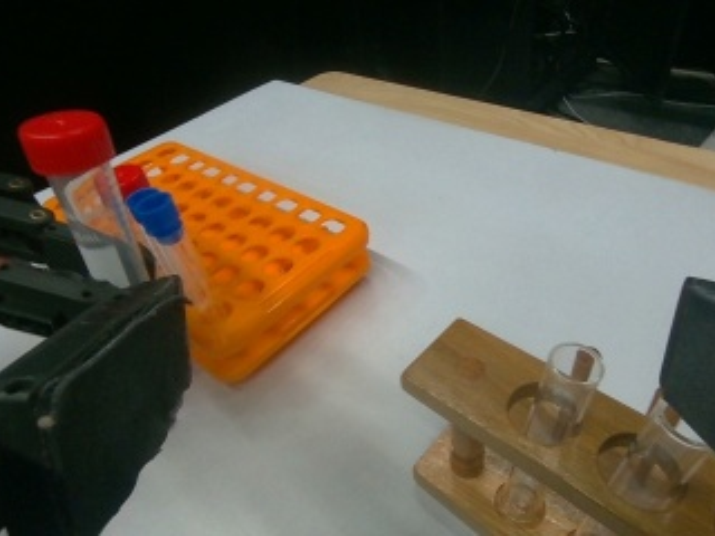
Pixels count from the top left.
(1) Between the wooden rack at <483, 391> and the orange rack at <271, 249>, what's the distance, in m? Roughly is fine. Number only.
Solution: 0.18
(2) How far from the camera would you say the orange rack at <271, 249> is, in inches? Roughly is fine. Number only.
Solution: 12
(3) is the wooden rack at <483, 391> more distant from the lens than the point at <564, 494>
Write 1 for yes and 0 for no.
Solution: 1
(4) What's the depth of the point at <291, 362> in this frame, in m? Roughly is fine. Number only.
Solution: 0.29
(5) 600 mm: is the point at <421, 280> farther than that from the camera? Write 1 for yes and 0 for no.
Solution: 0
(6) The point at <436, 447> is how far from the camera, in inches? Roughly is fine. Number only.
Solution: 9
